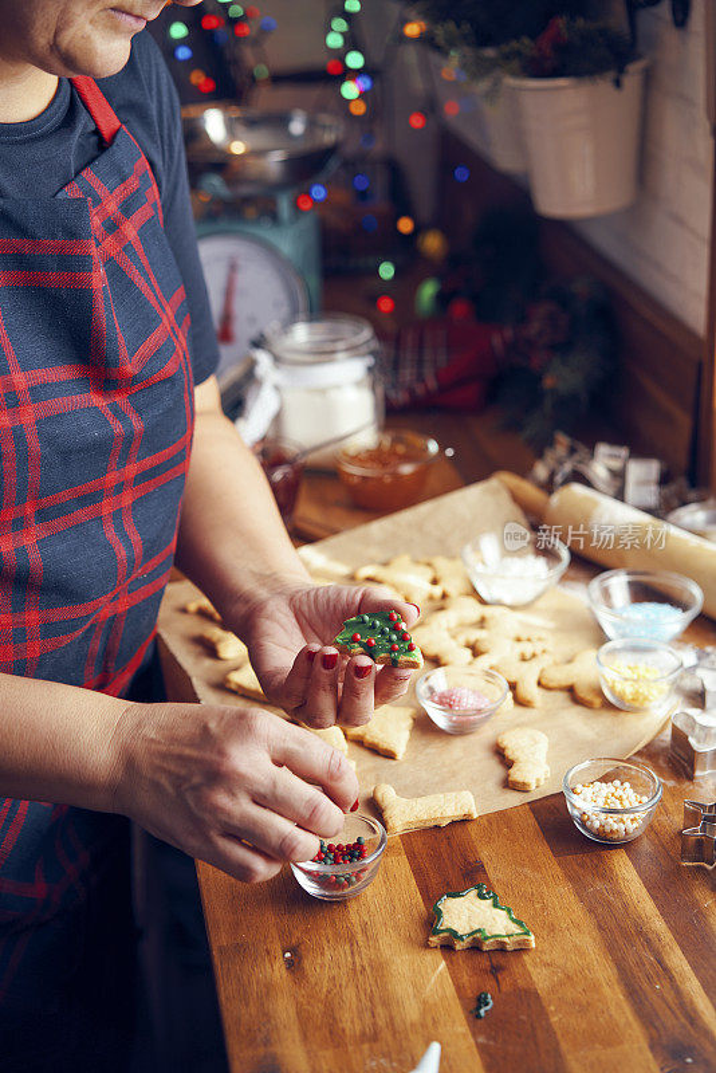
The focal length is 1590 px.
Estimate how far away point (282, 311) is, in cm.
166.2
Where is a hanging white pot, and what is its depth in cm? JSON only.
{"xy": [582, 141], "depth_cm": 142.4}
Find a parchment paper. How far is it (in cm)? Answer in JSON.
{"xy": [429, 741], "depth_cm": 113.5}
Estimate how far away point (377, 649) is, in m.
1.069
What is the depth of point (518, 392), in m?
1.618
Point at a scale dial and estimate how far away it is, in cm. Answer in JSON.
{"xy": [247, 293], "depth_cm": 165.2}
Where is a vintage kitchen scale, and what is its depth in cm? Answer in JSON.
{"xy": [255, 220], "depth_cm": 164.7}
